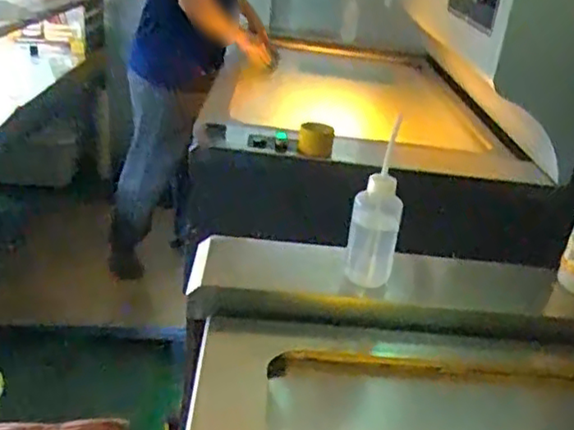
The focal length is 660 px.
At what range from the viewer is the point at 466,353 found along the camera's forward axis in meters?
0.992

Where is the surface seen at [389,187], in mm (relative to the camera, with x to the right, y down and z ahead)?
(161, -43, 1025)

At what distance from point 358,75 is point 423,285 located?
123.4cm

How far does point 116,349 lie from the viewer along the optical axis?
2214 mm

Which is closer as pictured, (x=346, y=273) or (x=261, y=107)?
(x=346, y=273)

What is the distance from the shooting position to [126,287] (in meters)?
2.279

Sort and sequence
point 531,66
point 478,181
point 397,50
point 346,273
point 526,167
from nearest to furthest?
point 346,273, point 478,181, point 531,66, point 526,167, point 397,50

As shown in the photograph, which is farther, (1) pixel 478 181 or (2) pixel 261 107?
(2) pixel 261 107

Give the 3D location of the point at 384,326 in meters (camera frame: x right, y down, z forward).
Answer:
(0.149, 0.170, 0.997)

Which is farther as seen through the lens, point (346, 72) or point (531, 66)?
point (346, 72)

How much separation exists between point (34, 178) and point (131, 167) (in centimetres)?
50.5

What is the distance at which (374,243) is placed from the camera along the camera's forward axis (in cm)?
103.9

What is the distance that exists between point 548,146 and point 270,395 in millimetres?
1237

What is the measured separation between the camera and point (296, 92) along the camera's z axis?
104.14 inches

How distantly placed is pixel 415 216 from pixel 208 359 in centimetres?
66.6

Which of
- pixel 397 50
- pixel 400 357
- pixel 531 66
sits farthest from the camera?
pixel 397 50

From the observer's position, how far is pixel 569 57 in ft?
5.581

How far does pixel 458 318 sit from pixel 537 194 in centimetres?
71.2

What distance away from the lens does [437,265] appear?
5.451 feet

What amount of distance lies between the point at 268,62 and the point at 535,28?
4.734 feet

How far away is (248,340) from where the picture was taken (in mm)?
1009

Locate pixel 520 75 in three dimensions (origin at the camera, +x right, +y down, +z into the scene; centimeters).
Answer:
(62.1, -37.1, 172.0)

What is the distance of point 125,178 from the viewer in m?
2.230
